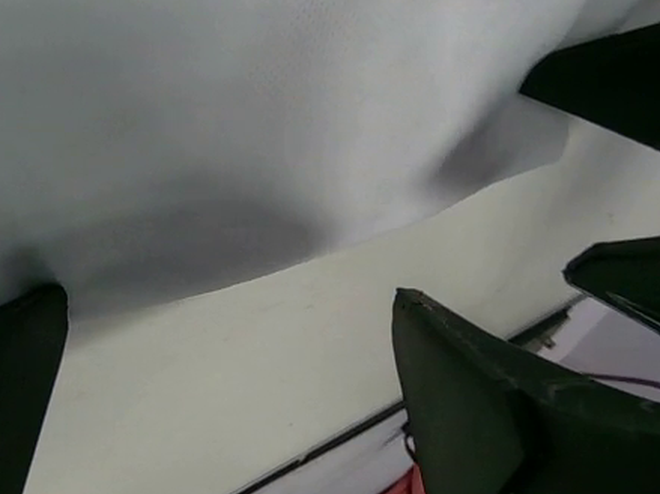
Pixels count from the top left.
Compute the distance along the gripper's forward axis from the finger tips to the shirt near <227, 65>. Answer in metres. roughly 0.030 m
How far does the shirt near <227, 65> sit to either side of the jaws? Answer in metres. 0.001 m right
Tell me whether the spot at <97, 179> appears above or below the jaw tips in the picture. above
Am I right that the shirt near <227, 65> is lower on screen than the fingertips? no
